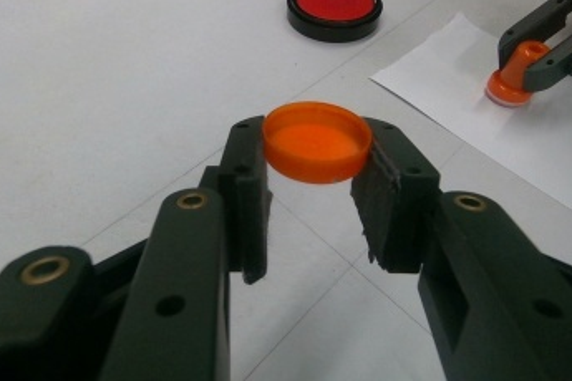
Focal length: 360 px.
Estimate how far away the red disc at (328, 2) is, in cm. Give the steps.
Real size ~ 5.5 cm
Opposite edges: (297, 2), (373, 2)
Size in pixels = 373 - 297 = 76 px
Distance = focal length * real size / size in pixels = 360 * 5.5 / 76 = 26.1 cm
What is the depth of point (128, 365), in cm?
4.5
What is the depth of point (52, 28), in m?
0.254
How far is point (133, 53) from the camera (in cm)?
24.0
